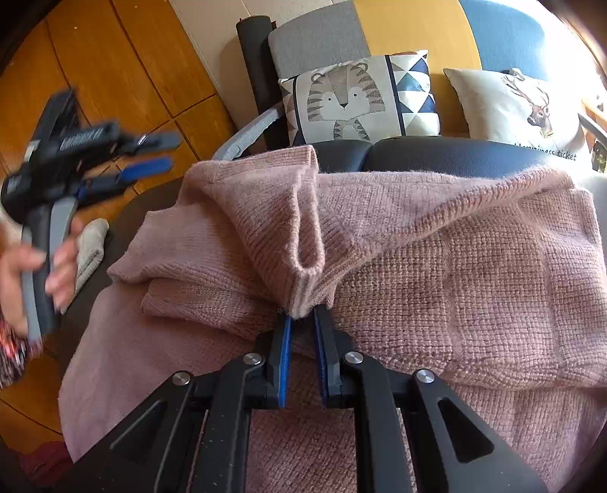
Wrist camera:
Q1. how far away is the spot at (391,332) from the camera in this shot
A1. 3.8 inches

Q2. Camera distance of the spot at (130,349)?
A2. 6.0 inches

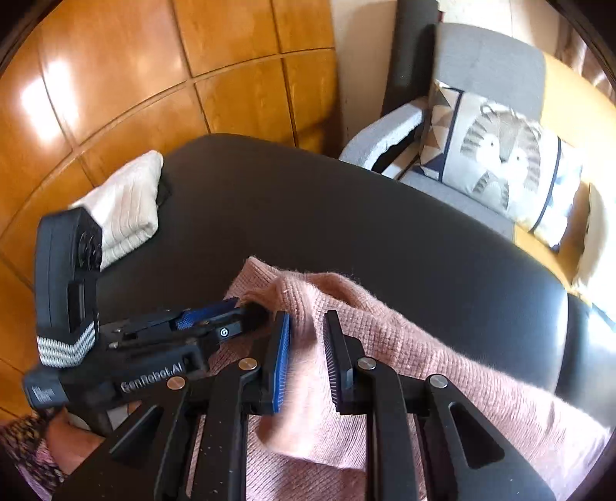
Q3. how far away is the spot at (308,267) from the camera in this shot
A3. 9.1 inches

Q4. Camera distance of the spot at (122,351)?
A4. 3.7 inches

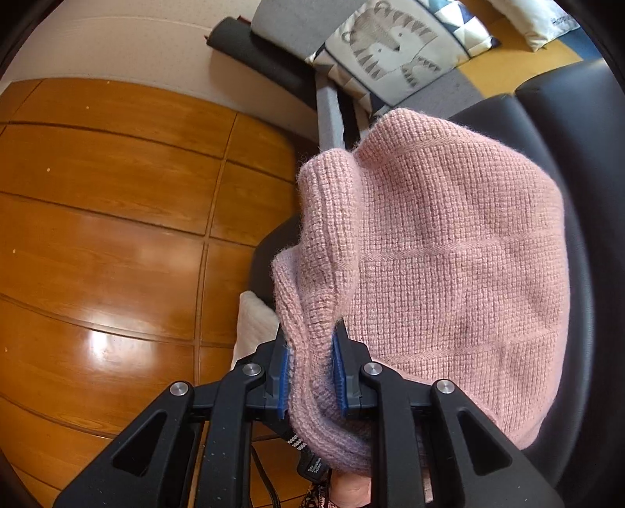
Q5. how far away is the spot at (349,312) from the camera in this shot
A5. 4.6 inches

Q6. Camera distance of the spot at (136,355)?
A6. 22.9 inches

